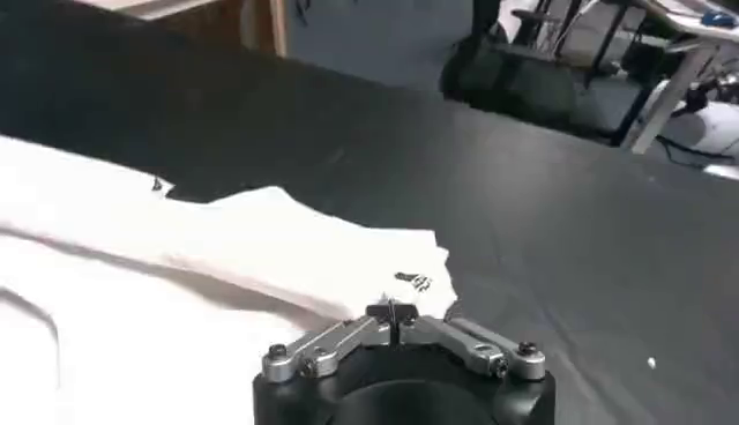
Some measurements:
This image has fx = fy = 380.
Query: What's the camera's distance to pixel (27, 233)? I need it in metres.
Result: 0.290 metres.
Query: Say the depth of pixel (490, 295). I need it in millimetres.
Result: 304 millimetres.
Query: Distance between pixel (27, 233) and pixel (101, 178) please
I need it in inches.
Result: 2.9 inches.
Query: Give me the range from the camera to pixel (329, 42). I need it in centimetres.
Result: 311.1 centimetres.
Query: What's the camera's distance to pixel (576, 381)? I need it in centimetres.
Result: 25.7 centimetres.
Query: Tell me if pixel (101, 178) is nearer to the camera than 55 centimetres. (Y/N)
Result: Y.
